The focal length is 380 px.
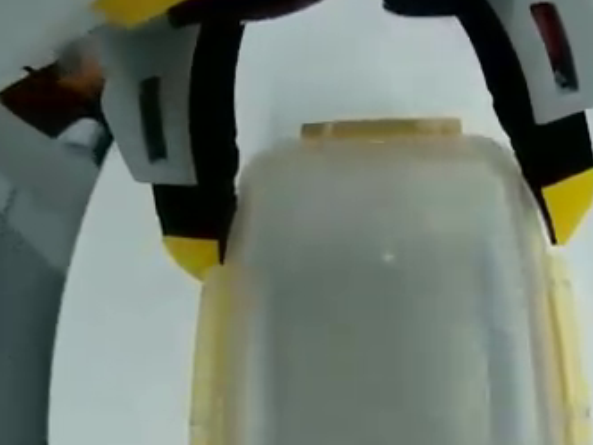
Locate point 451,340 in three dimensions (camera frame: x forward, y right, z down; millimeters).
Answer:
(109, 49, 37)

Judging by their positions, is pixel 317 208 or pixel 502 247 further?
pixel 317 208

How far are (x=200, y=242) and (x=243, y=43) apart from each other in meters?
0.295

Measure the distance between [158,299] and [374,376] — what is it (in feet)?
0.491

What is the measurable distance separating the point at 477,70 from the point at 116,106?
270mm

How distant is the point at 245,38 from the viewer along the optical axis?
0.358 meters

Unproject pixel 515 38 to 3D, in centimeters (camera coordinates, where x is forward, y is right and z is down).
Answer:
(6.4, 4.2, -4.2)

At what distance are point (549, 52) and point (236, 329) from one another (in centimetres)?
11.7

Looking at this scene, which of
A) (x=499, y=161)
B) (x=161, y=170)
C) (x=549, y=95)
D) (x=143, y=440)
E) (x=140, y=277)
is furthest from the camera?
(x=140, y=277)

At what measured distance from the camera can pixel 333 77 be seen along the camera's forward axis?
0.285m

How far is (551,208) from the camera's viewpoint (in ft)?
0.307

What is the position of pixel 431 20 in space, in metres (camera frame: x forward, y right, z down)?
(0.317, 0.114, -0.205)

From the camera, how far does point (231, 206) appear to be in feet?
0.408

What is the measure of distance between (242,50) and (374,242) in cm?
29.0

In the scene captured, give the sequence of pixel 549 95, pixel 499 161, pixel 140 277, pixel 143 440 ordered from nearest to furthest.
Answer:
pixel 549 95, pixel 499 161, pixel 143 440, pixel 140 277

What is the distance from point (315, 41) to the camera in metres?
0.324

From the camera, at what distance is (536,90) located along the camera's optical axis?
0.071 m

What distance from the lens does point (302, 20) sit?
35.6 cm

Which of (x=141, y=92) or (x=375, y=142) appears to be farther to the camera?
(x=375, y=142)

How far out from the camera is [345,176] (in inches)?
5.63

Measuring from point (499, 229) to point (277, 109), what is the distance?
198mm

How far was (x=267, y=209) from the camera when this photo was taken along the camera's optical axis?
138 mm

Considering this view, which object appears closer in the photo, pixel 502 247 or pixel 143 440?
pixel 502 247
